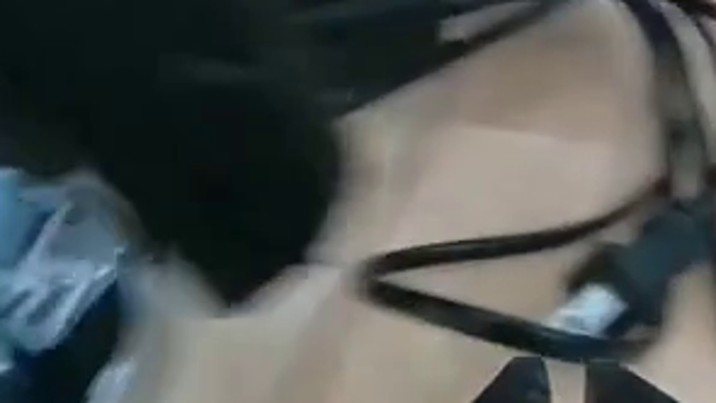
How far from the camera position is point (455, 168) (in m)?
0.21

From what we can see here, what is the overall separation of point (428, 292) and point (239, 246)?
116 mm

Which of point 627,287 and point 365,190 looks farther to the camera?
point 365,190

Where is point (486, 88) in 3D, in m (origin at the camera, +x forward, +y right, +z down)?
(0.231, 0.038, -0.033)

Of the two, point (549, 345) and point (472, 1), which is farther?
point (472, 1)

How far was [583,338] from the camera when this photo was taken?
0.541 ft

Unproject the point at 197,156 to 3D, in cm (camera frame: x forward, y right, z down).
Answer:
(6.6, -1.3, -0.3)

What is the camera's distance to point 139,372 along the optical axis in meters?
0.18

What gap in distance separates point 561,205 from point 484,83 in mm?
53

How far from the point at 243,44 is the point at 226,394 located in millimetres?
126

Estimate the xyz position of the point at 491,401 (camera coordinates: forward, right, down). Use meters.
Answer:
(0.086, 0.015, 0.022)

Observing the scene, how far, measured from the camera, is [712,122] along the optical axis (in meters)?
0.21

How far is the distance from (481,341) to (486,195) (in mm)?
45

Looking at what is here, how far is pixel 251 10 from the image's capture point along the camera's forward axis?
0.198 ft

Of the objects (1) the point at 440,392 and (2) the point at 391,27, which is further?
(2) the point at 391,27

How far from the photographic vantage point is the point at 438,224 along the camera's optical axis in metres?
0.20

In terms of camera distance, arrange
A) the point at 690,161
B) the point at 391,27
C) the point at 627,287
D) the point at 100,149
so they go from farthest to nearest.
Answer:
the point at 391,27
the point at 690,161
the point at 627,287
the point at 100,149

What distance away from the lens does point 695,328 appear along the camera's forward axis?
0.17 metres

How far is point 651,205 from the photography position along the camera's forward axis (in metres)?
0.19

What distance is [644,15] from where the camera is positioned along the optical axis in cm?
24.0

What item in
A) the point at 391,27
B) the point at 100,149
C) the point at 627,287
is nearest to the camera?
the point at 100,149

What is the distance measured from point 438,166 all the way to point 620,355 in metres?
0.07

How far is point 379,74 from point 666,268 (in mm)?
106
